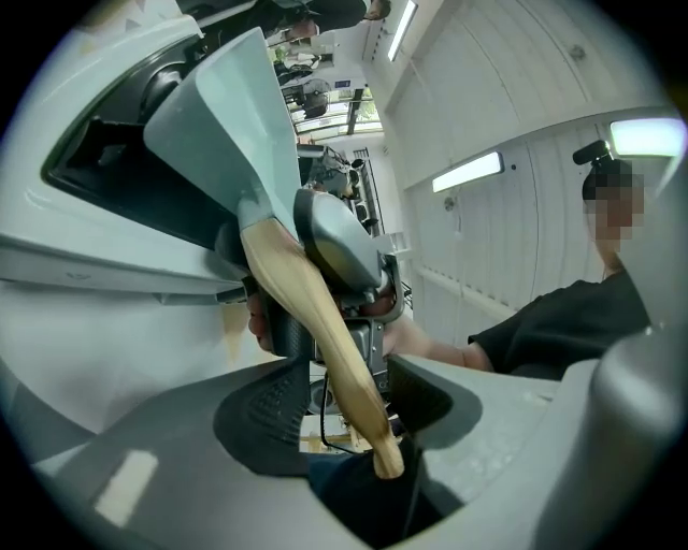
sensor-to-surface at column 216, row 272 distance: 0.3 ft
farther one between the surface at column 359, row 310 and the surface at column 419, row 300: the surface at column 419, row 300
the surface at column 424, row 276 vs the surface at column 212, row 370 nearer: the surface at column 212, row 370
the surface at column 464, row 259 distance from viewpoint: 7.5 ft
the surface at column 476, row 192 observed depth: 5.4 ft
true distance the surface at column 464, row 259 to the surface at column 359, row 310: 9.4 ft
